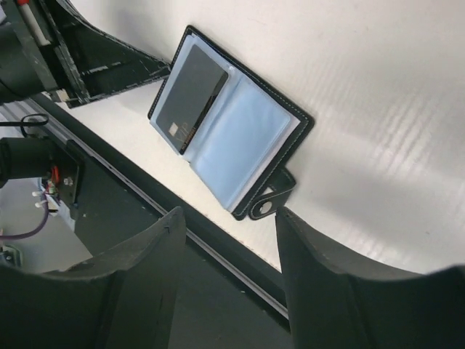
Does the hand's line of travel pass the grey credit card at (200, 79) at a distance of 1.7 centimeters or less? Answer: no
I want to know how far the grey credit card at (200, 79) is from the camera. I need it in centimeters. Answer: 24.7 centimeters
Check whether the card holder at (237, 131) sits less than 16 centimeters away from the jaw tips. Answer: yes
